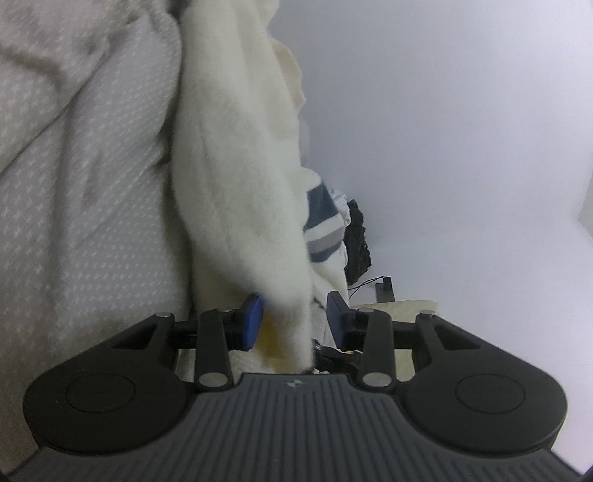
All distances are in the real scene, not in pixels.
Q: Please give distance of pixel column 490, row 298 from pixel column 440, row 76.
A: 1.351 metres
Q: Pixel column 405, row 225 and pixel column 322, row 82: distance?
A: 0.861 metres
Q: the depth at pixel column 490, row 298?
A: 1.414 metres
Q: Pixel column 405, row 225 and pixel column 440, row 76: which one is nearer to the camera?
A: pixel column 440, row 76
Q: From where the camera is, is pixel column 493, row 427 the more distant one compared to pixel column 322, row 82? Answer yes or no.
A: no
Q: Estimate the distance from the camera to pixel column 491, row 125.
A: 1.027 metres
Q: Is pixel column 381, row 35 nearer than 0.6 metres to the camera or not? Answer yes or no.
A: no
